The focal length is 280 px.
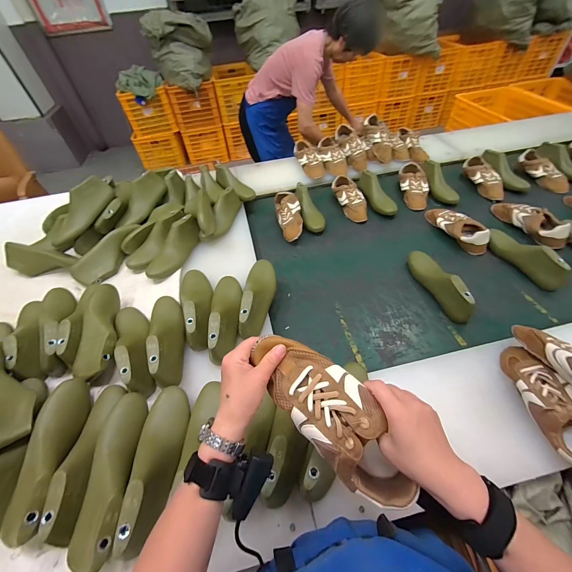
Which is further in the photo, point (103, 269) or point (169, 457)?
point (103, 269)

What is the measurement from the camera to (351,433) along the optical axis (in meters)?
0.307

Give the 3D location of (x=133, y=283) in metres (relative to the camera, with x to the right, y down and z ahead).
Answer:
(-0.466, -0.007, 0.844)

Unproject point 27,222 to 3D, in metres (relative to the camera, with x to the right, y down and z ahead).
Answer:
(-1.092, -0.269, 1.166)

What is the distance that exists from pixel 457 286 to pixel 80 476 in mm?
874

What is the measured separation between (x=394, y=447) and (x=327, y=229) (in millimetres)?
827

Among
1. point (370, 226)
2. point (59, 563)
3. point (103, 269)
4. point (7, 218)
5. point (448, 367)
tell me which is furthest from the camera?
point (7, 218)

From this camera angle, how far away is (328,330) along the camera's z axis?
29.49 inches

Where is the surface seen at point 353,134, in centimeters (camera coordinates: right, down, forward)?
(29.3, -65.8, 119.5)

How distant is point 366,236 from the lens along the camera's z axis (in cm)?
99.0

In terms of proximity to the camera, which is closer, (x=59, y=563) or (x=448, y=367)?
(x=59, y=563)

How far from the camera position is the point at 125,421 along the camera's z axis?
0.513m

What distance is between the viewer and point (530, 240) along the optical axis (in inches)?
36.06

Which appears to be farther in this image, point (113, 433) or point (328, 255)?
point (328, 255)

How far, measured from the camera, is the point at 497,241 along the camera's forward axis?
86.7 centimetres

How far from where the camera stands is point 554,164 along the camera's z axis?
113.1 centimetres

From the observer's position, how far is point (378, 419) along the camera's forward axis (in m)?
0.312

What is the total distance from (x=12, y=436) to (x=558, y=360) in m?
0.975

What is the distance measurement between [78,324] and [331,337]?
2.065 feet

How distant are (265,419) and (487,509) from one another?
0.349 m

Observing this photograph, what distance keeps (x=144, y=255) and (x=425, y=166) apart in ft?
3.689

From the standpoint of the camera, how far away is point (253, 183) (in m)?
1.243

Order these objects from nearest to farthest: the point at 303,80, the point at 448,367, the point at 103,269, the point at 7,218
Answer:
the point at 448,367 → the point at 103,269 → the point at 7,218 → the point at 303,80
